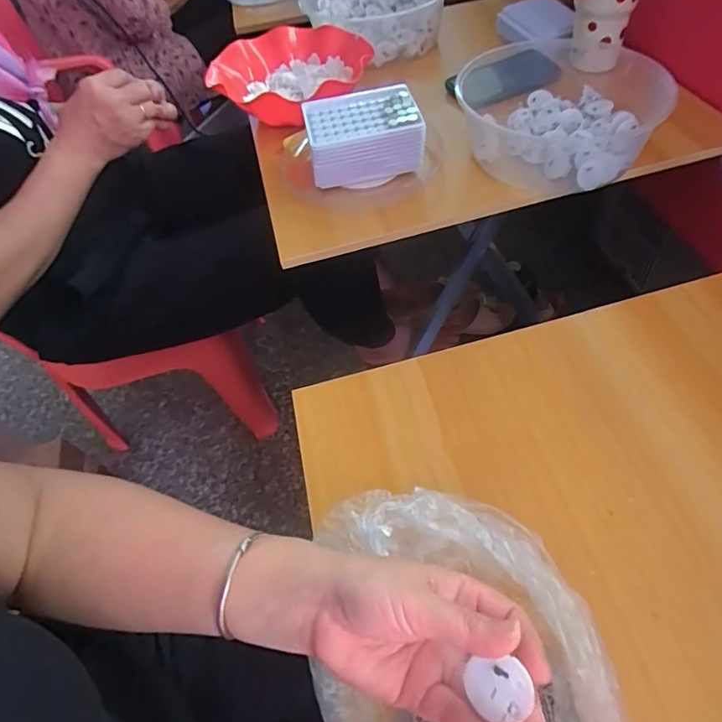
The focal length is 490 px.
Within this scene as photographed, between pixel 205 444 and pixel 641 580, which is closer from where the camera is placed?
pixel 641 580

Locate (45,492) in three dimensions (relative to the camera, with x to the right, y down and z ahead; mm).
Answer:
(-195, 81, 332)

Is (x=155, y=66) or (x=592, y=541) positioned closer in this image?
(x=592, y=541)

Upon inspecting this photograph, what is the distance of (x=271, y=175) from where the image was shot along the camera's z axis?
2.130 ft

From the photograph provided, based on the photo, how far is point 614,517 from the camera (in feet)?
1.20

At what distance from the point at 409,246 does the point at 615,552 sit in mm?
1020

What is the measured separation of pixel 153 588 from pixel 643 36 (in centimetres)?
94.0

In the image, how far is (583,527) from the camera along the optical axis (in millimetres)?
368

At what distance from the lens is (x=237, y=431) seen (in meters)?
1.07

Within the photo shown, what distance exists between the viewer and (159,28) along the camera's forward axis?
1.33 metres

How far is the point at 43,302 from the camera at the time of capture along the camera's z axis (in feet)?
2.29

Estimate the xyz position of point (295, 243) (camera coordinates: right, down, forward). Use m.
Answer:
(-0.073, -0.134, 0.558)

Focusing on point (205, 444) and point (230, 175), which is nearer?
point (230, 175)

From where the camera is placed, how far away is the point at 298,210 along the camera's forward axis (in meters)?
0.59

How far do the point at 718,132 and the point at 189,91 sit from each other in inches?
49.92

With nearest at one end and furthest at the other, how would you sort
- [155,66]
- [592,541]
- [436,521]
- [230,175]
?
[436,521] < [592,541] < [230,175] < [155,66]

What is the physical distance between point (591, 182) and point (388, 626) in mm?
521

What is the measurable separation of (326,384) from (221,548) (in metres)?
0.20

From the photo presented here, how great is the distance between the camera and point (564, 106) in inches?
24.89

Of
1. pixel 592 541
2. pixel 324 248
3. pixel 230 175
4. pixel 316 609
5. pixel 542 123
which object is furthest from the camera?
pixel 230 175

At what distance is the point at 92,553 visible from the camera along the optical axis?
1.026 ft

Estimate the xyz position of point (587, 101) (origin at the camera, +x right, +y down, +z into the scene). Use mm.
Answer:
(312, -359, 632)

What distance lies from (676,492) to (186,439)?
96.5cm
